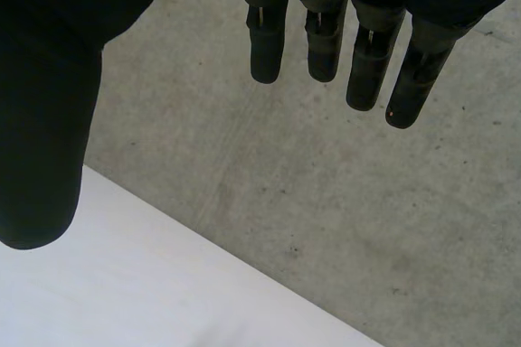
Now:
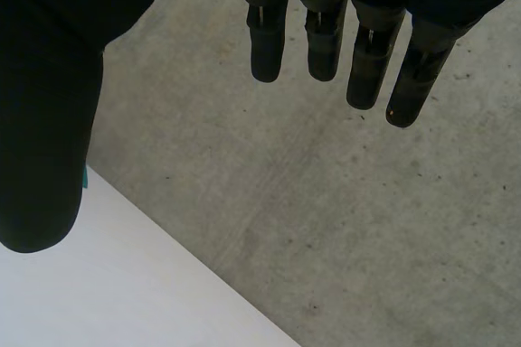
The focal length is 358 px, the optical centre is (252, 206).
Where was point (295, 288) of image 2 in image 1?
[275, 234]
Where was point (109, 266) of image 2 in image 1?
[85, 236]
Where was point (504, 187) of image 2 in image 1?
[463, 107]
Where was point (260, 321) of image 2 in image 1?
[245, 270]
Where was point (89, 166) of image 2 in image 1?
hidden
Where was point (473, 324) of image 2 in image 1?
[444, 243]
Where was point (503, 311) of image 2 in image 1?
[470, 226]
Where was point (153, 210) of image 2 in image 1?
[124, 178]
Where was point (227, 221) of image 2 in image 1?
[199, 179]
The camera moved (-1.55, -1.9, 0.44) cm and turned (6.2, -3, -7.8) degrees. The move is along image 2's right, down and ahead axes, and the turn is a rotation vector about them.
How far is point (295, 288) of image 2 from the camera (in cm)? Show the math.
Same point in image 1: (275, 234)
Lens distortion: small
With the camera's turn undone = (275, 234) rotated by (-6.2, 3, 7.8) degrees = (288, 278)
Shift in y = 278 − 288 = -10 px
Pixels from centre = 278 − 206 = 72 px
Depth = (focal length × move down − pixels from centre × move ahead) / shift = (358 × (-1.9) − 72 × 0.44) / (-10) = (-680.2 − 31.68) / (-10) = -711.88 / (-10) = 71.2 cm
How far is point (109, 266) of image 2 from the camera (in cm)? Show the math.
Same point in image 1: (85, 236)
Lens distortion: small
With the camera's turn undone = (85, 236) rotated by (-6.2, 3, 7.8) degrees = (100, 253)
Shift in y = 253 − 266 = -13 px
Pixels from centre = 253 − 206 = 47 px
Depth = (focal length × move down − pixels from centre × move ahead) / shift = (358 × (-1.9) − 47 × 0.44) / (-13) = (-680.2 − 20.68) / (-13) = -700.88 / (-13) = 53.9 cm
